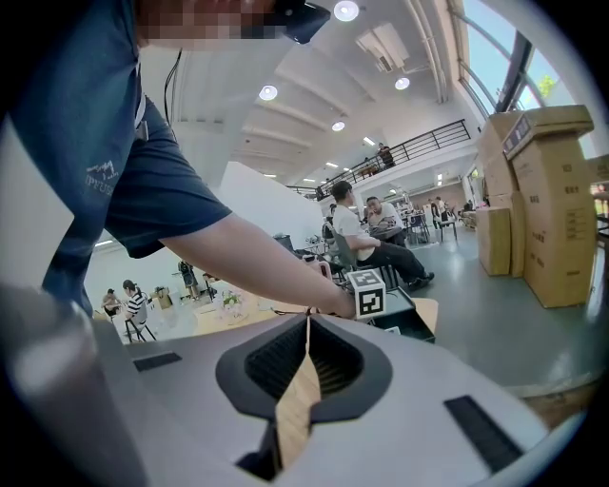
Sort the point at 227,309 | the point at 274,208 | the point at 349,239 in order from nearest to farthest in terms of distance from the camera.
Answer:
the point at 227,309, the point at 349,239, the point at 274,208

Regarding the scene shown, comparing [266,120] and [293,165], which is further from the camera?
[293,165]

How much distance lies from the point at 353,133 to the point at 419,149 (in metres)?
2.97

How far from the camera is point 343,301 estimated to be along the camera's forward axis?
11.49 inches

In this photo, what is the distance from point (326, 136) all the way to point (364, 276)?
783.8 centimetres

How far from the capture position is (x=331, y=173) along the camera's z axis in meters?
7.79

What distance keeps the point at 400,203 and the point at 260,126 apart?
6.46 metres

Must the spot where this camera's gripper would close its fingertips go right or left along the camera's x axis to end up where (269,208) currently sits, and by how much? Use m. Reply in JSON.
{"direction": "left", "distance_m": 1.051}

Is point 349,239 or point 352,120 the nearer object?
point 349,239

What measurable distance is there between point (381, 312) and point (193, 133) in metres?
2.47

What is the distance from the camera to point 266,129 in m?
4.94

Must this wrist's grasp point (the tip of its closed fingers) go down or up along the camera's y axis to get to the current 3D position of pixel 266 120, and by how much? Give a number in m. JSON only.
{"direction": "up", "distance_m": 4.835}

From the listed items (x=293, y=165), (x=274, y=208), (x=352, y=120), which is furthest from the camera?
(x=293, y=165)

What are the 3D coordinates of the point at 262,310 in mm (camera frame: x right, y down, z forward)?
(-257, 388, 761)

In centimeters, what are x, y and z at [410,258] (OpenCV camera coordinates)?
(99.8, 14.7, 120.7)

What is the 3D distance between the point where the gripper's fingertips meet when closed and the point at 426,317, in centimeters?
52.5

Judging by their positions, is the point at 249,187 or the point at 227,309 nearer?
the point at 227,309

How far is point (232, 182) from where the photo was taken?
311.9cm

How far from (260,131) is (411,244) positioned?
662.8cm

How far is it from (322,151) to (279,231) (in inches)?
200.60

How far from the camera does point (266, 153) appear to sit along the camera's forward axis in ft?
19.76

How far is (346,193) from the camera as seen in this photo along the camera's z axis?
132.2cm

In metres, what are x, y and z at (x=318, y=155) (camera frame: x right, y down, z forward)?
(0.571, -4.434, 6.598)

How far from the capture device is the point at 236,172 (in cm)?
325.3

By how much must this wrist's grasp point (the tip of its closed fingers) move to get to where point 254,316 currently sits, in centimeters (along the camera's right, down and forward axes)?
(-27.7, 34.4, 59.8)

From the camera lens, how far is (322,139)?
20.271ft

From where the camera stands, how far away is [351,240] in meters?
1.14
